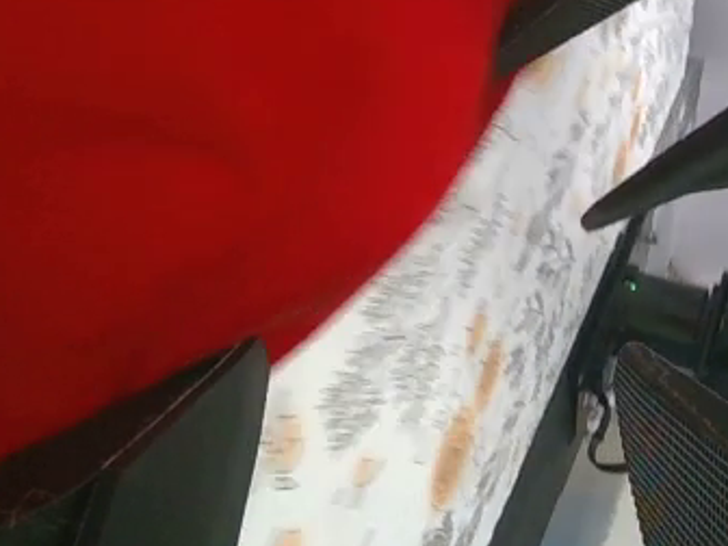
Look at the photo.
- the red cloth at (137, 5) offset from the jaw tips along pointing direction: 19 mm.
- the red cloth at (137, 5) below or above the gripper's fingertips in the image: Above.
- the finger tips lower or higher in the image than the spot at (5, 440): Higher.
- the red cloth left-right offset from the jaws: 41 mm to the left.
